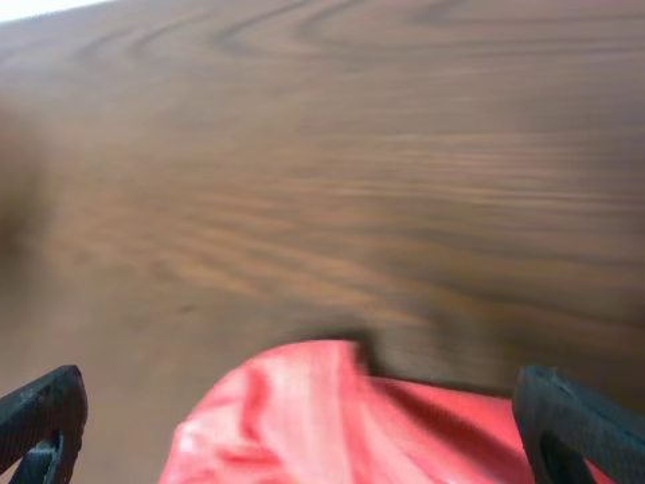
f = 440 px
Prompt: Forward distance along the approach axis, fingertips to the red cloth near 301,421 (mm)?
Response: approx. 83 mm

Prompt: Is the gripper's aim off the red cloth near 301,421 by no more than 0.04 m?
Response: no

